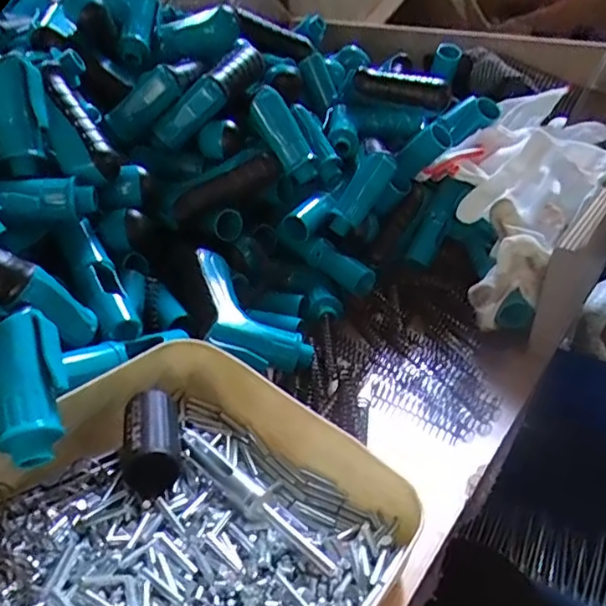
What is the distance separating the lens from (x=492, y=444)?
16.22 inches

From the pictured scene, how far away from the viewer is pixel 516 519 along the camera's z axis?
0.638m

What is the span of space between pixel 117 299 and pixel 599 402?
0.574 metres

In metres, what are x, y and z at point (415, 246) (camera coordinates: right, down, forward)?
(0.117, -0.059, 0.589)

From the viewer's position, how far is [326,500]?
0.354 meters

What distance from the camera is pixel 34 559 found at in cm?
29.8

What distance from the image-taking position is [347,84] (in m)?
0.630

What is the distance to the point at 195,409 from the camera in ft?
1.358

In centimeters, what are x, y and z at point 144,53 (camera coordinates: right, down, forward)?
(-15.8, -24.9, 56.7)

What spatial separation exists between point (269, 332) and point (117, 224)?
0.149 metres

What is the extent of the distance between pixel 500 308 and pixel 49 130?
0.387 meters

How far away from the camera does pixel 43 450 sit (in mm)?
300

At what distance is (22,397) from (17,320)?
46mm

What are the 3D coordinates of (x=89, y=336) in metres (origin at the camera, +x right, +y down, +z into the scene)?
(-0.147, 0.023, 0.392)

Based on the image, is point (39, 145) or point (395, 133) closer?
point (39, 145)

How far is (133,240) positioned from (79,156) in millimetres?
76

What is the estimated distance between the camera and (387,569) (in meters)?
0.304

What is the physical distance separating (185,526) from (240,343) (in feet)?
0.470

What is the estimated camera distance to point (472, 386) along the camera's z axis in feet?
1.488

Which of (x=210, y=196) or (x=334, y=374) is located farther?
(x=210, y=196)

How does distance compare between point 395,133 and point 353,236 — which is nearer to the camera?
point 353,236

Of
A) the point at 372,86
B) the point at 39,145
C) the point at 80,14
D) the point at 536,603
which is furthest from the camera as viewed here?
the point at 372,86

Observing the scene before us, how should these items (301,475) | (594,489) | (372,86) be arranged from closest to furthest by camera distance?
(301,475), (372,86), (594,489)
